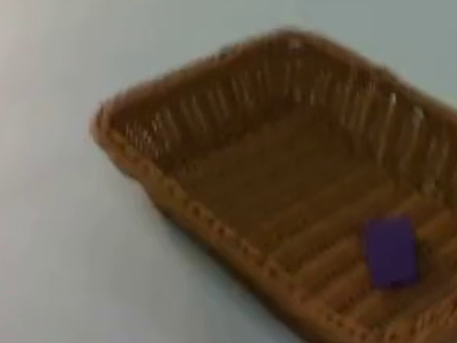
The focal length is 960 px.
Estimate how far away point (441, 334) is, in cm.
50.1
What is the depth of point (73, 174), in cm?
68.6
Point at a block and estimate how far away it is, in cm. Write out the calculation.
Location: (391, 250)
Edge pixels: (388, 217), (394, 287)
Span in pixels = √((394 − 388)² + (287 − 217)²) = 70 px
Real span ≈ 4.5 cm
Distance = focal length × real span / span in pixels = 960 × 4.5 / 70 = 61.7 cm
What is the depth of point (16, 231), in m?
0.637
